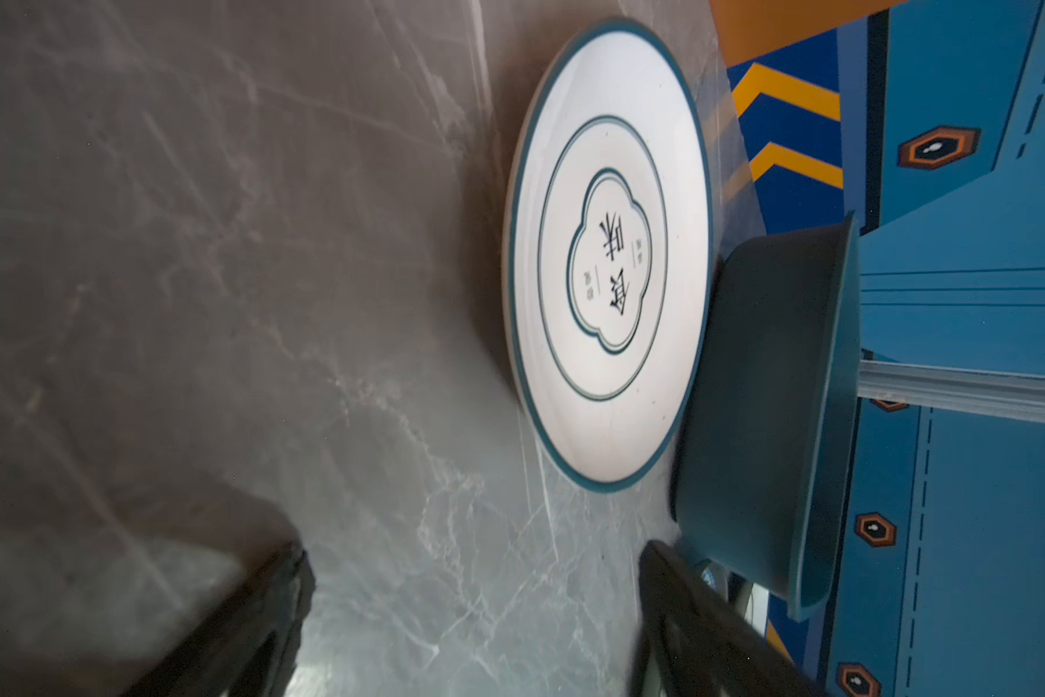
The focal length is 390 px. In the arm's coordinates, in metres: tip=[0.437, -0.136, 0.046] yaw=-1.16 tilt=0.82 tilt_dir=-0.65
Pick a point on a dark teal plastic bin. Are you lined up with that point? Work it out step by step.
Dark teal plastic bin: pixel (764, 458)
Where the gripper would land, going straight down: (397, 515)
Error right in the image ≈ 0.212 m
Error up in the image ≈ -0.026 m (measured parallel to the ground, though from here the point appears above the landing spot)
Image right, in the arm's axes = (cos(yaw), sin(yaw)) = (cos(-1.16), sin(-1.16)) = (0.399, -0.917)
Image up, in the arm's axes = (-sin(yaw), cos(yaw)) = (0.917, 0.399)
Move = error right × image right + error up × image up = 0.212 × (0.399, -0.917) + (-0.026) × (0.917, 0.399) = (0.061, -0.205) m
Goal = tip + move = (0.437, -0.136) + (0.061, -0.205) = (0.498, -0.341) m
Length of the move = √(0.061² + (-0.205)²) = 0.214 m
Lined up (within 0.02 m)? 0.214 ≥ 0.02, so no
